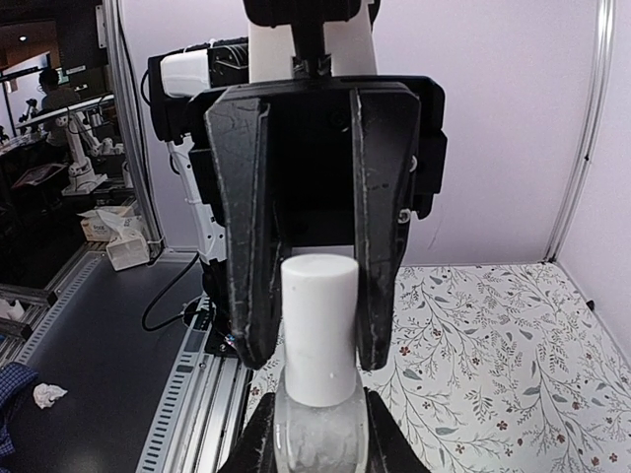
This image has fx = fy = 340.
**Question:** Tell me the width of the white cylindrical cap at (318, 281) in the real world.
**Answer:** Close to 1.3 centimetres.

**Question:** which one closer to camera, the white cylindrical cap at (318, 281) or the tissue box at (95, 231)?
**Answer:** It looks like the white cylindrical cap is nearer.

